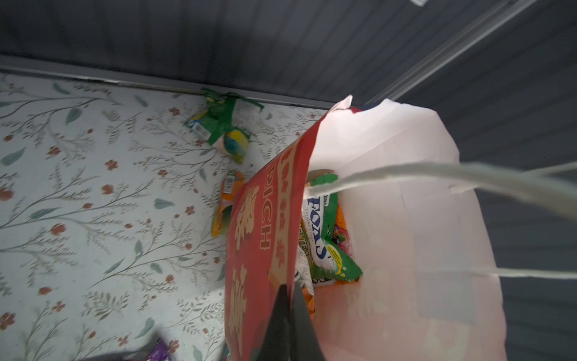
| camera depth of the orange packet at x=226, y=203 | 0.383 m |
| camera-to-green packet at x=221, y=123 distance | 0.403 m |
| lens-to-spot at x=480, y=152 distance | 0.534 m |
